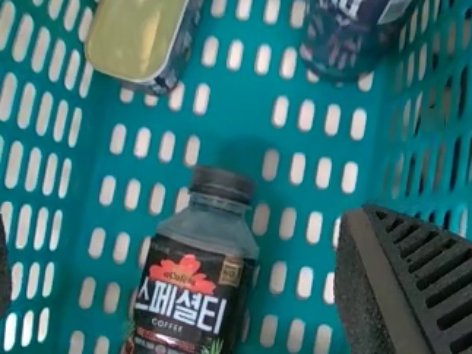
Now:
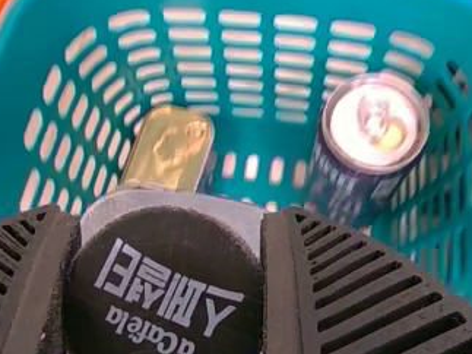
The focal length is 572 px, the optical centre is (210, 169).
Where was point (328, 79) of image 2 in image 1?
out of view
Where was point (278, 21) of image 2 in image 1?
out of view
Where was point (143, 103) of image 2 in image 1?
out of view
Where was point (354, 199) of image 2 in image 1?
[357, 30]
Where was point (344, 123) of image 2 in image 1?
out of view
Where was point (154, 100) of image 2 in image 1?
out of view
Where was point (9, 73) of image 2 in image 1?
out of view
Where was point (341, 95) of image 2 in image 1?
out of view
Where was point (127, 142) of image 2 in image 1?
out of view
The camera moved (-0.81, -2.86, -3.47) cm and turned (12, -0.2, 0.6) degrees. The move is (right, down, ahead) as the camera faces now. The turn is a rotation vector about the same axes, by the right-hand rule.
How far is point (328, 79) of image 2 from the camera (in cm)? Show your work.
Same point in image 1: out of view, so can't triangulate
Depth by eye ~ 38.2 cm
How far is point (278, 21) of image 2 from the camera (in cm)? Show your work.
Same point in image 1: out of view, so can't triangulate
Depth by eye ~ 34.4 cm
